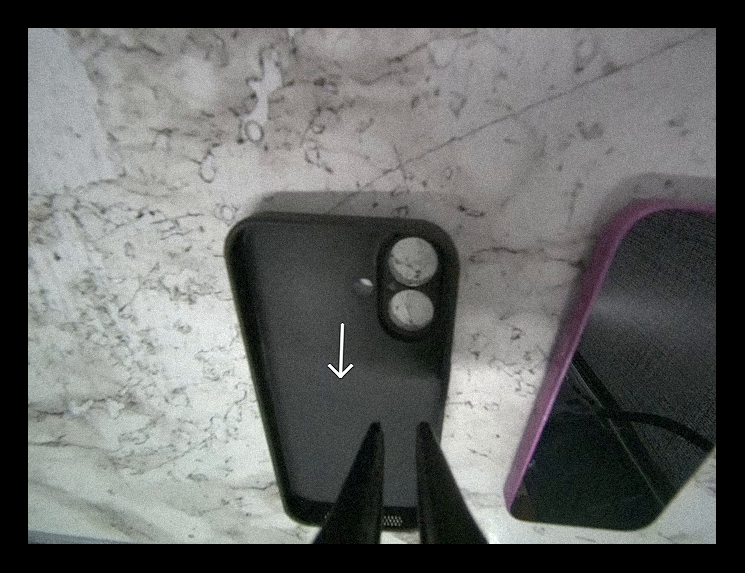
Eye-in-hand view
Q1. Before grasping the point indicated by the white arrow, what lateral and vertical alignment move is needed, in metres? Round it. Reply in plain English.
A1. Translate 0.02 m to the left and 0.00 m up.

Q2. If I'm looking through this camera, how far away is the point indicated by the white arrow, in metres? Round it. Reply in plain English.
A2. Estimated at 0.12 m.

